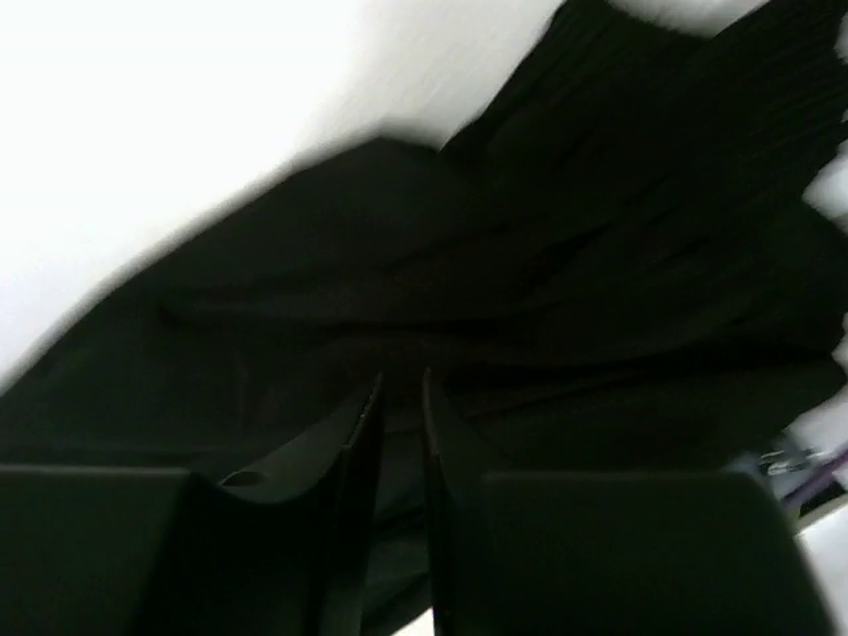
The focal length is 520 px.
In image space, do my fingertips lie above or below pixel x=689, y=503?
above
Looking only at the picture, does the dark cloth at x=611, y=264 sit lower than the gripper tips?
no
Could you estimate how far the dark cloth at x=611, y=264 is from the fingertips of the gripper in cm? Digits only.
10.9
